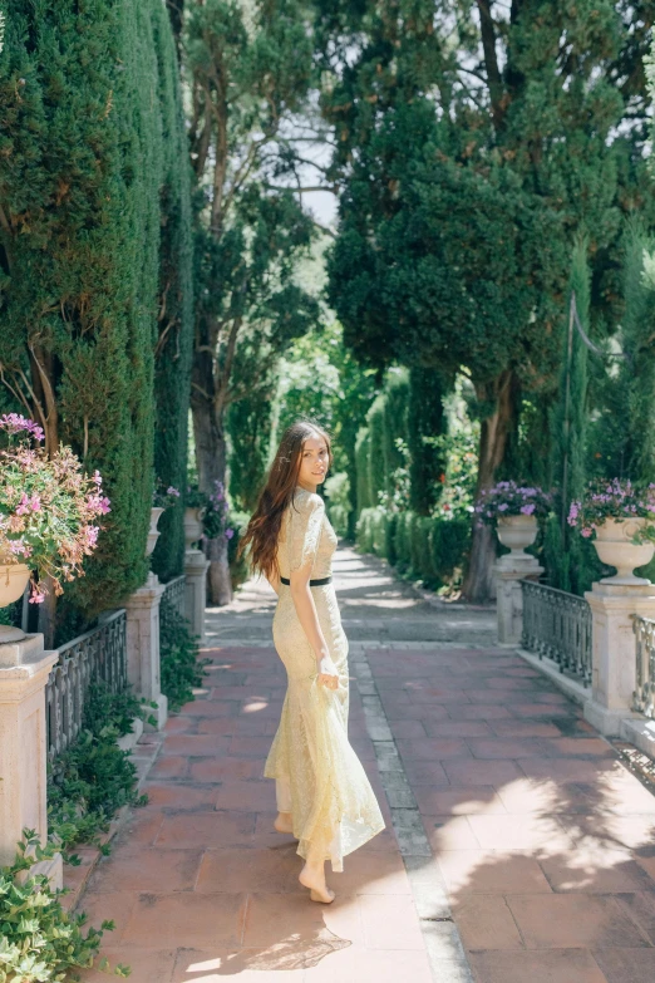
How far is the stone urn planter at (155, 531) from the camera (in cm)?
646.9
